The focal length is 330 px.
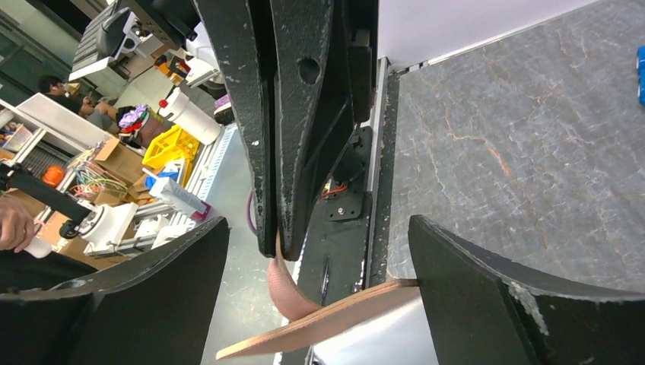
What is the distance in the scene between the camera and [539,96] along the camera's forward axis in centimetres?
47.3

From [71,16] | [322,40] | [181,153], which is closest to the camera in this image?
[322,40]

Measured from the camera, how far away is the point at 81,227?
0.893 meters

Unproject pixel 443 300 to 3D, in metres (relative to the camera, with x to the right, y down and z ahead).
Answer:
(0.041, 0.039, 0.108)

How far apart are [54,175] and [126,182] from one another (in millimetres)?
616

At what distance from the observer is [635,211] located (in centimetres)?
33.8

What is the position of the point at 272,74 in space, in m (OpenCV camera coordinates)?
(-0.019, -0.042, 0.127)

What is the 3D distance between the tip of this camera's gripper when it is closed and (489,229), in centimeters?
33.8

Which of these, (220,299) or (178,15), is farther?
(220,299)

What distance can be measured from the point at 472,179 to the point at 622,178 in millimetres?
156

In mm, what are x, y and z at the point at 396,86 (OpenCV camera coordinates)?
(153, -198, 664)

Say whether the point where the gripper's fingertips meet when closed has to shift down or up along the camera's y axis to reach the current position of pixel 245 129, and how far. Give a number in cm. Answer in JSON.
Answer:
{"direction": "up", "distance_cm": 3.9}

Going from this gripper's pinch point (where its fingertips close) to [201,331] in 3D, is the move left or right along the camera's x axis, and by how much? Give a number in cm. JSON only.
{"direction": "left", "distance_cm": 4.1}

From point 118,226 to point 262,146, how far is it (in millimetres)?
950

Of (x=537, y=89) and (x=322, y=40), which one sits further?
(x=537, y=89)

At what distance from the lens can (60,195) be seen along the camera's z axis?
86.8 cm

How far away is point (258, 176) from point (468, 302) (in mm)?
88

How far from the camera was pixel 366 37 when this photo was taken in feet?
0.463

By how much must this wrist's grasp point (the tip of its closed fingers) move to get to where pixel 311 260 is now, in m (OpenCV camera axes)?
(-0.014, 0.107, 0.382)

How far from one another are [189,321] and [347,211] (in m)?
0.443

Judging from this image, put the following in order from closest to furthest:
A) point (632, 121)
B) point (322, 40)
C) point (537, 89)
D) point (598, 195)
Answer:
point (322, 40), point (598, 195), point (632, 121), point (537, 89)

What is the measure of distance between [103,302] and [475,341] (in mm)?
88

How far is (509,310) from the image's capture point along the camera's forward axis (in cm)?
7.1

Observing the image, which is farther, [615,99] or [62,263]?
[62,263]

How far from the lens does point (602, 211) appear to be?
0.354 m

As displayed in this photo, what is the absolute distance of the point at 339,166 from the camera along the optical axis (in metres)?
0.561

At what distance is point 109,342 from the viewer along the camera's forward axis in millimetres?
66
